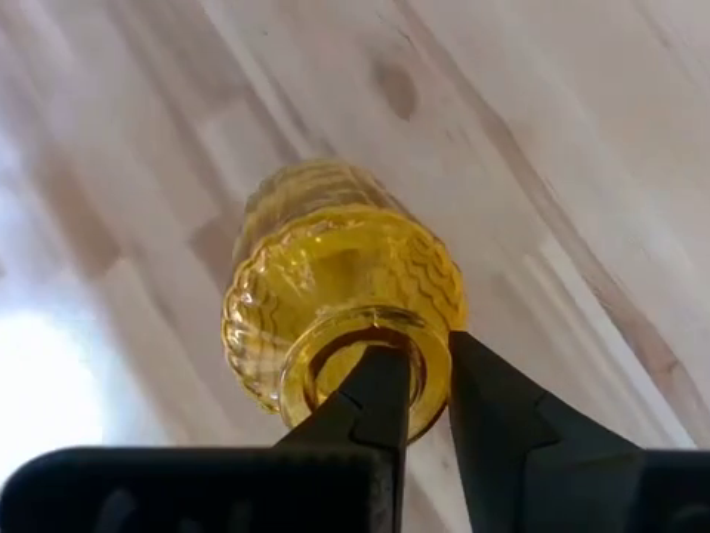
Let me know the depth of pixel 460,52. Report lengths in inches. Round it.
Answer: 9 in
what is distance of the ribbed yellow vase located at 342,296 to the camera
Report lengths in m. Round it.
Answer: 0.10 m
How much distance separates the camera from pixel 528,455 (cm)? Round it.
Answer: 6 cm
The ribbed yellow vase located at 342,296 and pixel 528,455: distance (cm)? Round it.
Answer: 5 cm
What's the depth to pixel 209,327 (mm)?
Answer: 298 mm
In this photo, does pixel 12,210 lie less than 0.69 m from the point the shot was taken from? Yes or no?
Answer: Yes
